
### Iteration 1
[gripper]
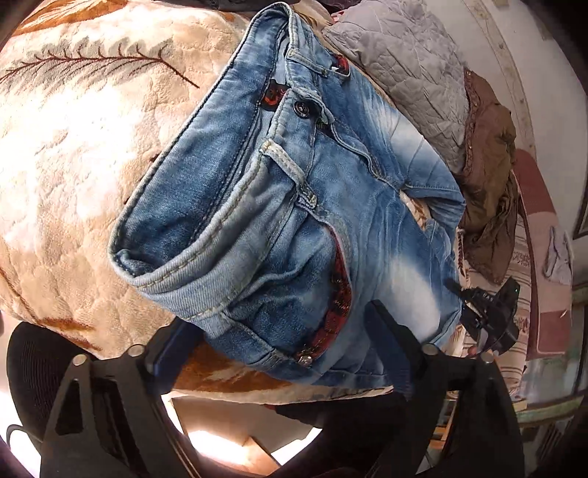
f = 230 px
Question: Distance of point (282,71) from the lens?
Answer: About 18.0 cm

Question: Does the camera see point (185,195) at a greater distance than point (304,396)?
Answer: No

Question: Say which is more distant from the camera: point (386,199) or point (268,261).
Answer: Point (386,199)

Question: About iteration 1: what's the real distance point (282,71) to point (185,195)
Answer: About 16.9 cm


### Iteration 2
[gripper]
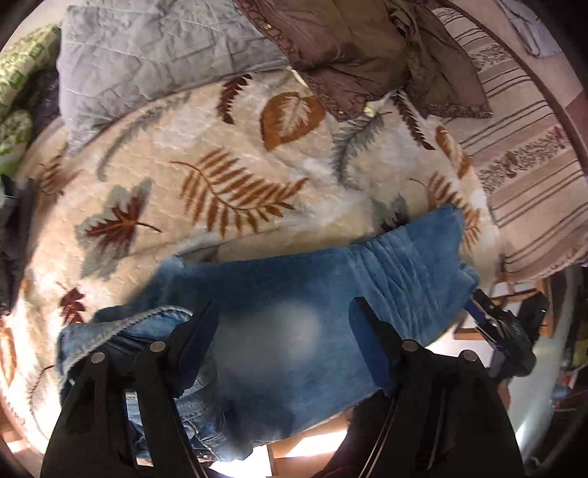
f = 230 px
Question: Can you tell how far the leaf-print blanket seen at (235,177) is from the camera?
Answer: About 29.9 cm


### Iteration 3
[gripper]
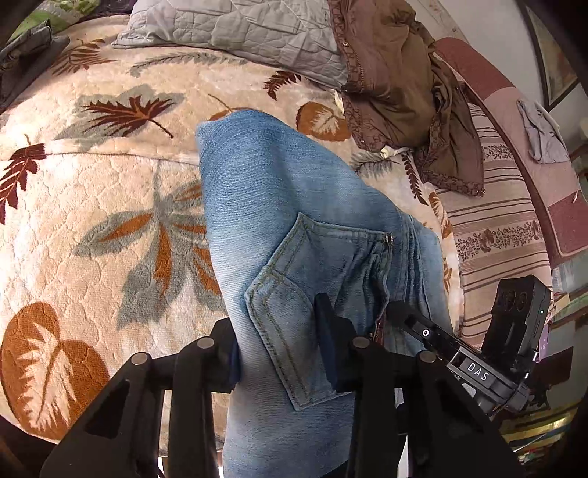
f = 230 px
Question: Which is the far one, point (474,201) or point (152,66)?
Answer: Point (474,201)

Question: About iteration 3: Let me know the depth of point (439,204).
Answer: About 47.2 cm

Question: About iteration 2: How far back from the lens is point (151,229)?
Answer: About 25.8 cm

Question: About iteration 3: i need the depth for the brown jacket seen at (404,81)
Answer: About 31.1 cm

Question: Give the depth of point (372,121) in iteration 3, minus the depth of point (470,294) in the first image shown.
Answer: 12.2 cm

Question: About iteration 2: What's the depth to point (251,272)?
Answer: About 22.8 cm

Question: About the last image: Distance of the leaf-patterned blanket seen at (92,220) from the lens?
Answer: About 13.7 cm

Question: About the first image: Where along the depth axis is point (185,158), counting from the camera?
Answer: About 10.9 cm

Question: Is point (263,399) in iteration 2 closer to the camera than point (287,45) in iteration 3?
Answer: Yes

